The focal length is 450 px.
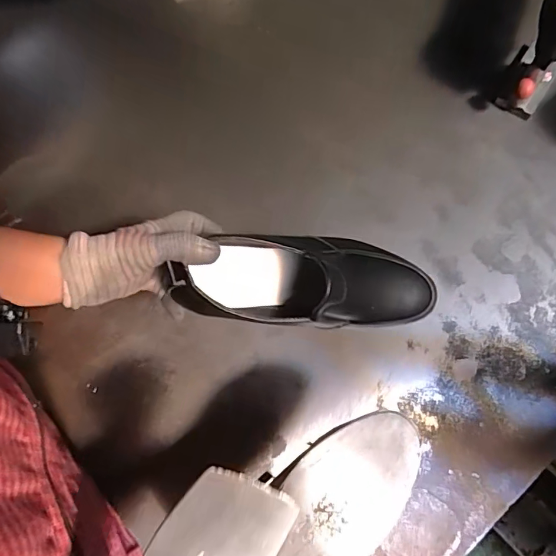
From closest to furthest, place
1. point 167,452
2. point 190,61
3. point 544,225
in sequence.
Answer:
1. point 167,452
2. point 544,225
3. point 190,61

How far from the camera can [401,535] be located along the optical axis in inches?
19.99

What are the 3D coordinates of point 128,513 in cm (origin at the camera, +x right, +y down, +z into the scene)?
(-17.6, 28.2, 51.8)

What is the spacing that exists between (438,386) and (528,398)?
4.63 inches

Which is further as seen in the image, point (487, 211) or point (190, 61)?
point (190, 61)

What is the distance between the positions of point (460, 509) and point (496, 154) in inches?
20.10

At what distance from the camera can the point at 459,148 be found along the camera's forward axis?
68.7 cm

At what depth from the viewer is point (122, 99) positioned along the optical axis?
2.961 ft

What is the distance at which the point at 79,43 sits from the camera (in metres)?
0.873

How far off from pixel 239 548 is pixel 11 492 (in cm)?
18.8

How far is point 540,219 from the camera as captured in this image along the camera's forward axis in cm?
64.6

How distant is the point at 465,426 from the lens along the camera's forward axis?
548mm

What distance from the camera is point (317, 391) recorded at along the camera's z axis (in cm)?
55.8

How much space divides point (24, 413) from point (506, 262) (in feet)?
1.990

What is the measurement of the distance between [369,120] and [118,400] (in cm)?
56.2

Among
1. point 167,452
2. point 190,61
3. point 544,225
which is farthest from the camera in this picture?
point 190,61

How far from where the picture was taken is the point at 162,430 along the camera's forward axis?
1.805 ft

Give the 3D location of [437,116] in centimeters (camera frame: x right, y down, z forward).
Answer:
(24.9, -24.5, 70.6)

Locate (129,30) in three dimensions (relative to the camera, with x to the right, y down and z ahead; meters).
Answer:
(-0.266, -0.443, 0.859)

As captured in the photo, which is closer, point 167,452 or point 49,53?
point 167,452

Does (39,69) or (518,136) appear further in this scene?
(39,69)

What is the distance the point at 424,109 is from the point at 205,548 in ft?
2.234

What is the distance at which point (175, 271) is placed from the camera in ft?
1.231
